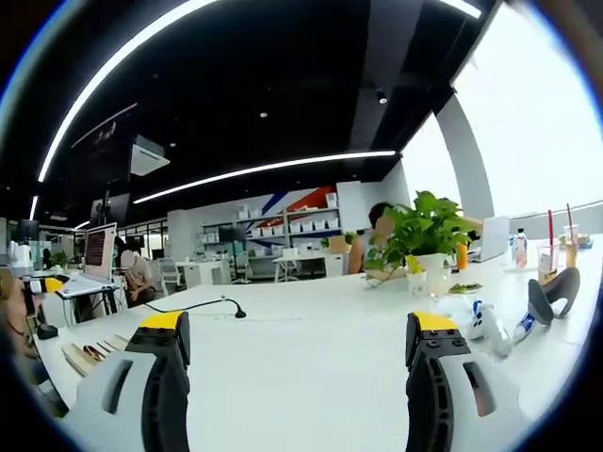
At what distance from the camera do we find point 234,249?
12.693 ft

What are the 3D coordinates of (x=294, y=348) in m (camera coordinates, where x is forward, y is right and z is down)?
(0.364, -0.010, 0.262)

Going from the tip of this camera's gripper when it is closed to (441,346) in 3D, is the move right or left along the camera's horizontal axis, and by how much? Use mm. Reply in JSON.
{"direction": "right", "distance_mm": 52}

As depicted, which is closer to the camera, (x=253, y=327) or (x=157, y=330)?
(x=157, y=330)

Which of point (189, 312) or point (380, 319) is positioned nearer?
point (380, 319)

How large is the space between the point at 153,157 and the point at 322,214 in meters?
4.060

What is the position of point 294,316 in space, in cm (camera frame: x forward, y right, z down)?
(56.5, -1.5, 27.9)

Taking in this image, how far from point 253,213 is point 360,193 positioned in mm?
2919

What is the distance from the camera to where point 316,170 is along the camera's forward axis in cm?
481.9

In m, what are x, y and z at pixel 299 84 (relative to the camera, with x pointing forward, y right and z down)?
(1.921, -0.002, -1.682)

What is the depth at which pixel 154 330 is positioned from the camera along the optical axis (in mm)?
72

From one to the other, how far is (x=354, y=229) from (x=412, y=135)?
2687mm

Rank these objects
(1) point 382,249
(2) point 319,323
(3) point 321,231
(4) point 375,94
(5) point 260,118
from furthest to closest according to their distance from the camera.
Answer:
1. (3) point 321,231
2. (5) point 260,118
3. (4) point 375,94
4. (1) point 382,249
5. (2) point 319,323

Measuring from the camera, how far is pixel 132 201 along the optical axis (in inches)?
150.86

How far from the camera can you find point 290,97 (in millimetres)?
2146

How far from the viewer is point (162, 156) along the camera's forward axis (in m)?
2.538

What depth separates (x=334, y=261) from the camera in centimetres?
282.8

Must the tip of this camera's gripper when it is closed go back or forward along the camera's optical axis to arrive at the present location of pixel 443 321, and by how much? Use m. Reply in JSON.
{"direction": "back", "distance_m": 0.050}

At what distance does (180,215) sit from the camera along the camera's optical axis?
17.064 ft

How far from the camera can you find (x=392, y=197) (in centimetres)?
441.7

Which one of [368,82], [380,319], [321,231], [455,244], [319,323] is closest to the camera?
[380,319]

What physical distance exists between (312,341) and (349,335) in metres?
0.085

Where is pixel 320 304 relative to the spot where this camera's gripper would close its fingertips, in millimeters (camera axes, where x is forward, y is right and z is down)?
(537, 65, 225)

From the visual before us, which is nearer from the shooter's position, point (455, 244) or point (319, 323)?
point (319, 323)

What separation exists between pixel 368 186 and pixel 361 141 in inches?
76.25

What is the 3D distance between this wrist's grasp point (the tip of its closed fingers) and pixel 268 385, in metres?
0.235

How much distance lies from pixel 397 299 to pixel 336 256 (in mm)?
2299
